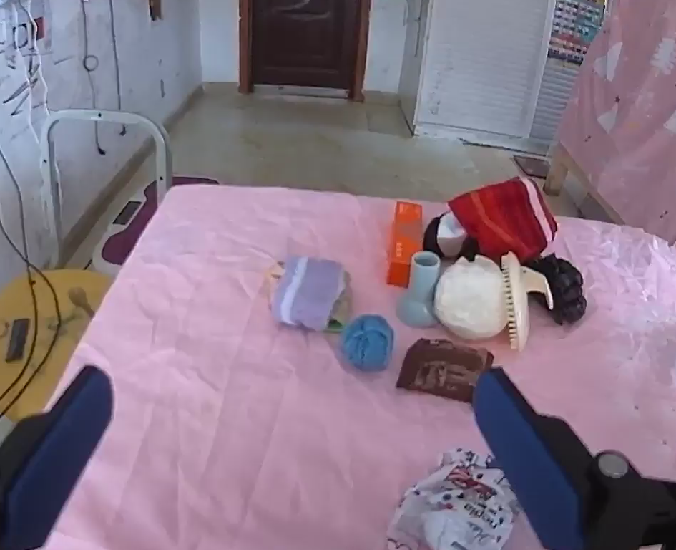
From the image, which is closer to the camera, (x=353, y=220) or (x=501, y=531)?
(x=501, y=531)

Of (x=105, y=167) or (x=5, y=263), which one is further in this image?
(x=105, y=167)

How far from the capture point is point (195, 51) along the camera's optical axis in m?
2.647

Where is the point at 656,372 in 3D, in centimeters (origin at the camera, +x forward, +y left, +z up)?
(27.6, -25.4, -7.9)

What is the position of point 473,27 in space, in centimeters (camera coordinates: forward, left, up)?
(218.7, -82.5, 140.9)

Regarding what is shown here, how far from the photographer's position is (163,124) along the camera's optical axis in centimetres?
227.0

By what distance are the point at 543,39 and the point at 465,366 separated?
270.2cm

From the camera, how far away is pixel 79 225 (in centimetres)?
146.6

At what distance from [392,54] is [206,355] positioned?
10.122ft

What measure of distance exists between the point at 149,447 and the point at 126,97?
1963 mm

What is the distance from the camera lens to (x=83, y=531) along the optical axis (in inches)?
6.41

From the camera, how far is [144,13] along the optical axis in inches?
67.93

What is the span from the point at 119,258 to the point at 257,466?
1.244 meters

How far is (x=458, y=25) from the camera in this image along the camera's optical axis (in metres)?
2.185

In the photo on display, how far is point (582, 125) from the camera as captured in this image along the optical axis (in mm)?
1824

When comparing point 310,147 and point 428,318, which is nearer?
point 428,318

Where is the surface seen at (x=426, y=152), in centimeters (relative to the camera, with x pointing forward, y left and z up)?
(243.7, -51.9, 69.3)

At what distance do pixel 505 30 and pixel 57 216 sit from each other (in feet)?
8.193

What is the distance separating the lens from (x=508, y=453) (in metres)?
0.089

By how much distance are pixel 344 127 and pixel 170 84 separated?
1.093 m

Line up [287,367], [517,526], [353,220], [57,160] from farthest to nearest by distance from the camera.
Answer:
[57,160] > [353,220] > [287,367] > [517,526]

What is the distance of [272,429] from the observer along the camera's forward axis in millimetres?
230

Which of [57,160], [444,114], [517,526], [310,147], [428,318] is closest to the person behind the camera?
[517,526]
